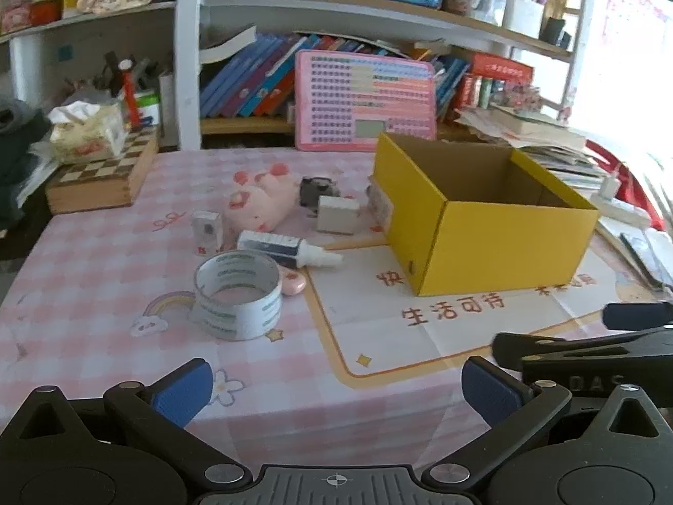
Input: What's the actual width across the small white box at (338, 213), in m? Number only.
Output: 0.052
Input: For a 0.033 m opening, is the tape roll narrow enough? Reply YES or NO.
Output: NO
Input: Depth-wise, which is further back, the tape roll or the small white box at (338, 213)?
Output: small white box
